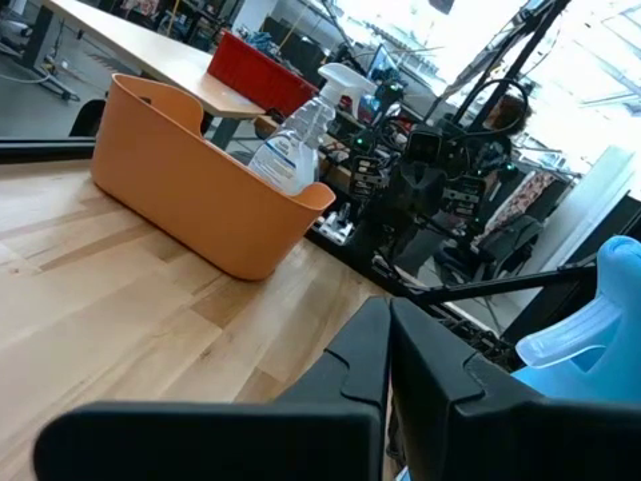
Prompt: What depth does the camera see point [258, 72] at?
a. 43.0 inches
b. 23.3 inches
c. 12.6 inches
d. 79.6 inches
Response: d

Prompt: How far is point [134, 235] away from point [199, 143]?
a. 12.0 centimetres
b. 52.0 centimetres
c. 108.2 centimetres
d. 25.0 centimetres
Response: a

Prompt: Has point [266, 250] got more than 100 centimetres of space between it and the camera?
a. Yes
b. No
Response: b

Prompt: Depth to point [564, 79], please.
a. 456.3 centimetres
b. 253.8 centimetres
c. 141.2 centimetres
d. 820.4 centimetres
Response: a

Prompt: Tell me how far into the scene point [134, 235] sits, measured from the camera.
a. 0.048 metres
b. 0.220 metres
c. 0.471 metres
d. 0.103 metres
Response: c

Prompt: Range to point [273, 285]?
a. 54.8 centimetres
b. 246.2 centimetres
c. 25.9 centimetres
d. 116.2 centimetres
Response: a

